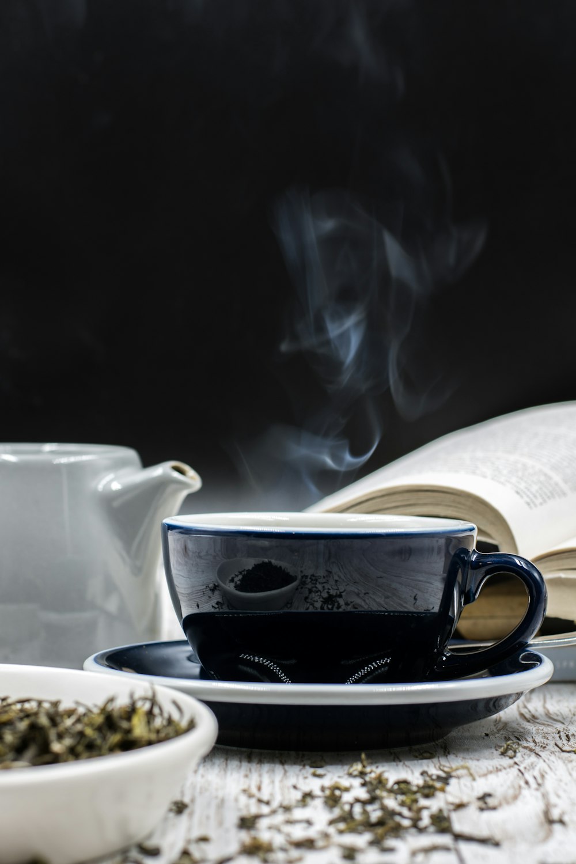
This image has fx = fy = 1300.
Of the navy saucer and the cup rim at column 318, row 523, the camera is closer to the navy saucer.
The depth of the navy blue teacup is 41.7 cm.
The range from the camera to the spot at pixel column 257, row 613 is 42.2 cm.
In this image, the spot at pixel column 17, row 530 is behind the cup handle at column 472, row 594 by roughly 7.4 cm.
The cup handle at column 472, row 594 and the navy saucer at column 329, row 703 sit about 7.5 cm from each other.
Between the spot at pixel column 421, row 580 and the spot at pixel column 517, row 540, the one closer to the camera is the spot at pixel column 421, row 580.
